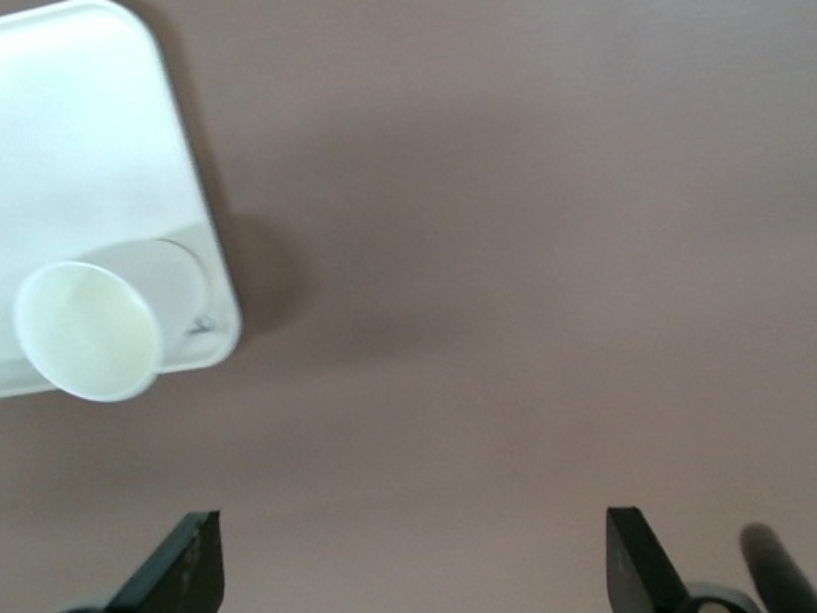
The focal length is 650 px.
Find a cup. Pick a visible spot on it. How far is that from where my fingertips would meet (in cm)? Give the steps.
Where the fingertips would meet: pixel (414, 519), depth ≈ 16.4 cm
Cup: pixel (103, 317), depth ≈ 33.4 cm
Forward = object depth − fingertip depth = 33.4 − 16.4 = 17.0 cm
Right of the fingertips ≈ -17.1 cm
Down from the fingertips ≈ -4.2 cm
Straight-line distance = √(forward² + right² + down²) = √(17.0² + (-17.1)² + (-4.2)²) = 24.5 cm
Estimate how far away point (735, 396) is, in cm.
40.0
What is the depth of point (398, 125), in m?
0.367
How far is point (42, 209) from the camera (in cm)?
39.4
